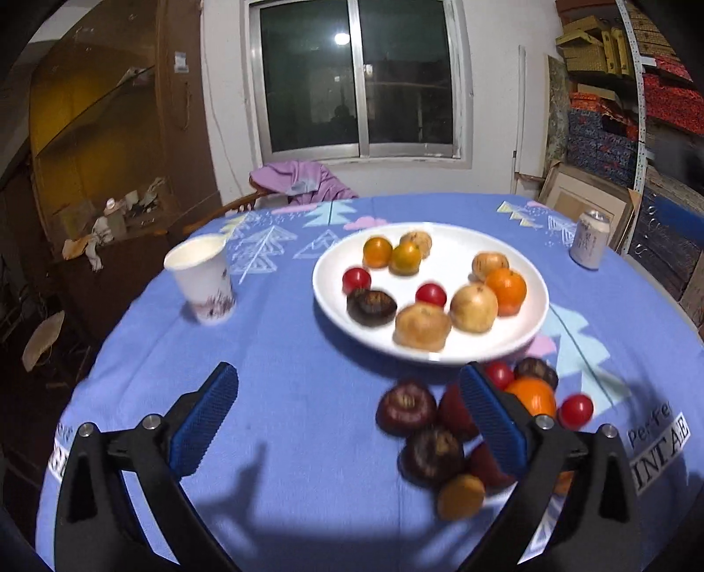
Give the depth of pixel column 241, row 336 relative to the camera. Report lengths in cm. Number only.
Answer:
25.9
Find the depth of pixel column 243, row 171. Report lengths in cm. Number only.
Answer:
125.7
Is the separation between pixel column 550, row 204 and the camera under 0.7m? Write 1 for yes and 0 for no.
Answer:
0
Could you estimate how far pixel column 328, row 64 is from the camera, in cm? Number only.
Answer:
106.7
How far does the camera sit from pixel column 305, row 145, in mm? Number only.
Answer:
1346
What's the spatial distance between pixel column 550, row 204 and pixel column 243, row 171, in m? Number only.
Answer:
1.704
